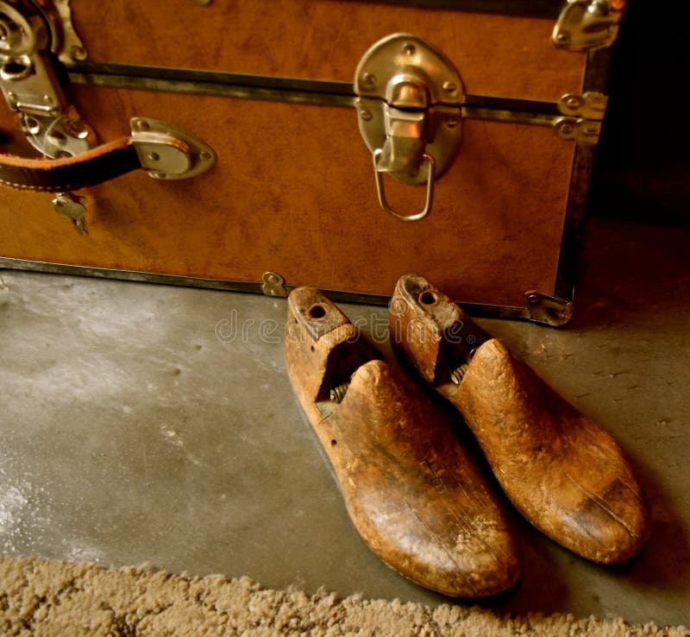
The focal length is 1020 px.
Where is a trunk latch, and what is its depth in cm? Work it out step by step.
Position in the image: (408, 113)
Endpoints: (401, 34), (417, 218)
Apparent span = √((417 - 401)² + (218 - 34)²) = 185 px
Physical span ≈ 12.3 cm
Distance = focal length × physical span / apparent span = 1020 × 12.3 / 185 = 67.8 cm
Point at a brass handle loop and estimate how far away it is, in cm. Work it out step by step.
Position in the image: (428, 188)
Endpoints: (373, 173), (433, 198)
Apparent span = √((433 - 373)² + (198 - 173)²) = 65 px
Physical span ≈ 4.5 cm
Distance = focal length × physical span / apparent span = 1020 × 4.5 / 65 = 70.6 cm
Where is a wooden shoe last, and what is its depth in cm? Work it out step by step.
Position in the image: (396, 458)
Endpoints: (290, 295), (486, 593)
Apparent span = √((486 - 290)² + (593 - 295)²) = 357 px
Physical span ≈ 23.2 cm
Distance = focal length × physical span / apparent span = 1020 × 23.2 / 357 = 66.3 cm
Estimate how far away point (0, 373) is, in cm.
79.9
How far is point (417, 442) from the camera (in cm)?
66.7
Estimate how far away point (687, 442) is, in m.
0.73
